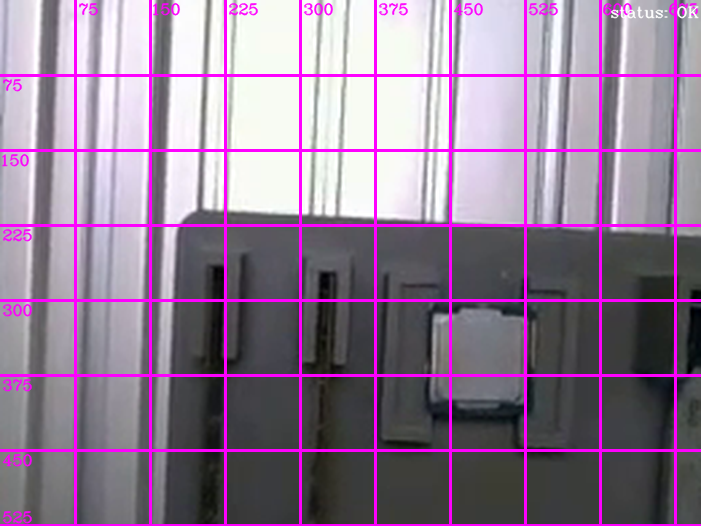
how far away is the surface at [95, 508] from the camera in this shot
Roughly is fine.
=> 0.37 m or so.
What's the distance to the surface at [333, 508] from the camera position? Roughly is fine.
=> Depth: 0.36 m.
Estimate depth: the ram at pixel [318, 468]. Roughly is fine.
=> It's 0.36 m away.
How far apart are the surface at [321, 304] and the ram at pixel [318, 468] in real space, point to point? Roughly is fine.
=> The distance is about 0.06 m.
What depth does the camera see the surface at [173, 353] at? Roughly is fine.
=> About 0.36 m.
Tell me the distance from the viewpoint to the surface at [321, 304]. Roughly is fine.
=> The camera is 0.35 m from the surface at [321, 304].
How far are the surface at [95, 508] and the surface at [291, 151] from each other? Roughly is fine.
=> Looks like 0.14 m.
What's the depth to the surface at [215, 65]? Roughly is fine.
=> I'd estimate 0.37 m.
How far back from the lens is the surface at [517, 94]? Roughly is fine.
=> Depth: 0.38 m.
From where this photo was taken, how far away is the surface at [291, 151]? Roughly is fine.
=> 0.37 m or so.
